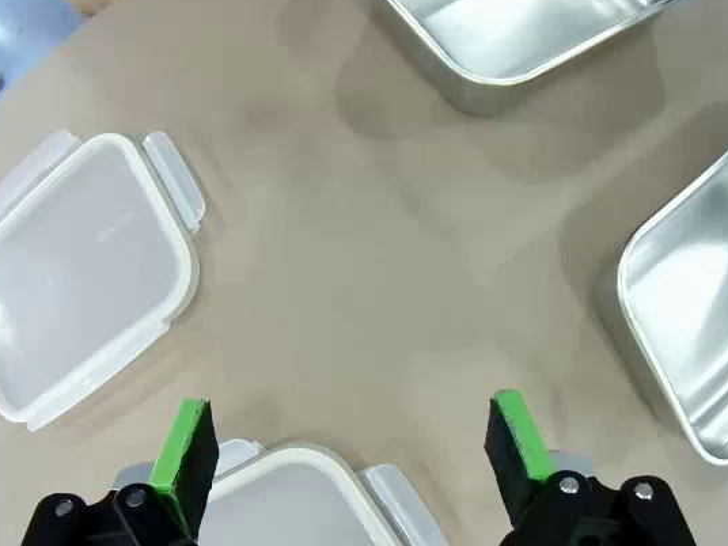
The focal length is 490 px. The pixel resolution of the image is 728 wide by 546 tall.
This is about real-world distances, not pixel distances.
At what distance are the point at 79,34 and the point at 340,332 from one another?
0.290 metres

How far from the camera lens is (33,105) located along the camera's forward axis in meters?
0.289

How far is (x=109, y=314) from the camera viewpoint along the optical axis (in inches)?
10.22

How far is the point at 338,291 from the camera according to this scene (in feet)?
0.841

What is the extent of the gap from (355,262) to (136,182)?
0.138 m

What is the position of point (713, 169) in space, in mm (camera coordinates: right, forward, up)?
(165, 188, 49)

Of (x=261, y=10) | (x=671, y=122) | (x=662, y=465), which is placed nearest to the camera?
(x=662, y=465)

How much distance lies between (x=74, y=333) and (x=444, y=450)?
0.738 ft

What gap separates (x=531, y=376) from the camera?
0.799ft

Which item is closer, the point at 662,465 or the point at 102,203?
the point at 662,465

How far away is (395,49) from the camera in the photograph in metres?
0.270

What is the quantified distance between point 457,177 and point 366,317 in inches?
3.50

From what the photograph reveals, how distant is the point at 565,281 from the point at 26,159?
0.338 m

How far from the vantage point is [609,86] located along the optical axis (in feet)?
0.843

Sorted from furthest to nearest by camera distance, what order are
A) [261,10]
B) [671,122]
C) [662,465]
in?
[261,10], [671,122], [662,465]

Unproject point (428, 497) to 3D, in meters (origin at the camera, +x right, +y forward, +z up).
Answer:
(0.035, 0.241, -0.119)

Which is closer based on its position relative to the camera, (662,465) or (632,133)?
(662,465)

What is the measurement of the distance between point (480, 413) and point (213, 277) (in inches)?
6.30

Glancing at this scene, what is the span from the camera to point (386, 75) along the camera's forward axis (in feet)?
0.880

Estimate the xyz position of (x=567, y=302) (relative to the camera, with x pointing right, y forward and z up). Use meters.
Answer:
(0.108, 0.246, -0.015)

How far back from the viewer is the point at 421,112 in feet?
0.865

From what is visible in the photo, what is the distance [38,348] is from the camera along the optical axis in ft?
0.862
